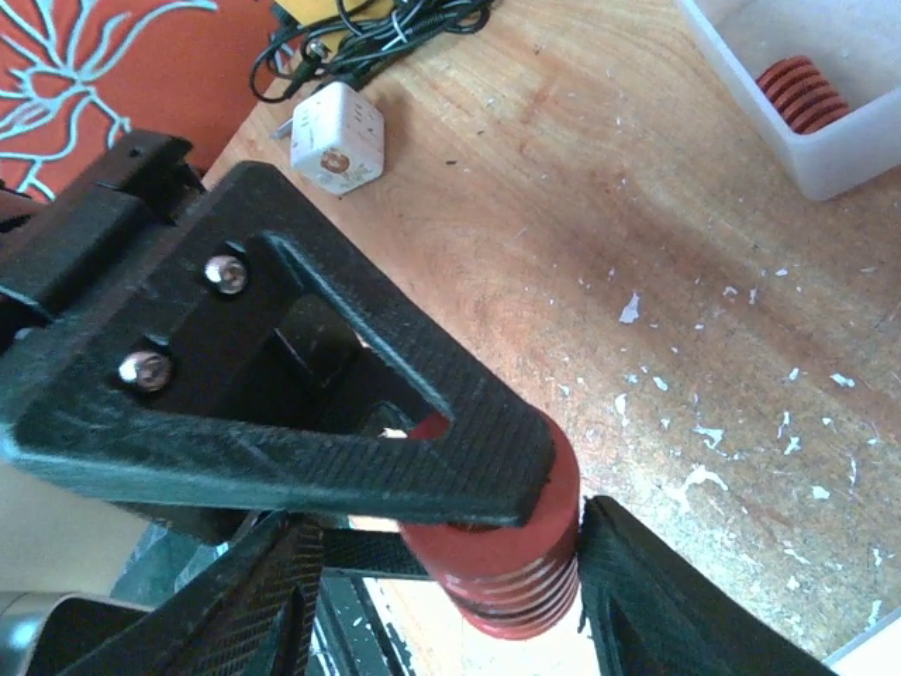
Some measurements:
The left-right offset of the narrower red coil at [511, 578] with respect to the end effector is 1 cm right.
